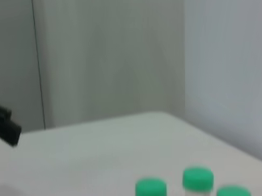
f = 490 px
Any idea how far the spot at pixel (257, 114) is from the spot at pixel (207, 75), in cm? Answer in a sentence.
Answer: The actual distance between the spot at pixel (257, 114) and the spot at pixel (207, 75) is close to 12.3 cm.
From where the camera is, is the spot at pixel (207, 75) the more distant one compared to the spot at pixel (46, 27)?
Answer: no
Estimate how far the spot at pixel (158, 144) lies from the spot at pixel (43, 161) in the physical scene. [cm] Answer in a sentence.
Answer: The spot at pixel (158, 144) lies at a distance from the spot at pixel (43, 161) of about 18.4 cm.
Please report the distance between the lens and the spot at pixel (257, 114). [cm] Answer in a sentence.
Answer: The camera is separated from the spot at pixel (257, 114) by 70.6 cm.
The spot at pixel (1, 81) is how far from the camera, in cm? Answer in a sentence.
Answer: Relative to the camera, the spot at pixel (1, 81) sits at a depth of 163.1 cm.
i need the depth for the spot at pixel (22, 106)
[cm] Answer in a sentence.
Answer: The scene depth at the spot at pixel (22, 106) is 166.4 cm.
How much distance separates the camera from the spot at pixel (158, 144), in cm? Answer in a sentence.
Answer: Seen from the camera, the spot at pixel (158, 144) lies at a depth of 78.2 cm.
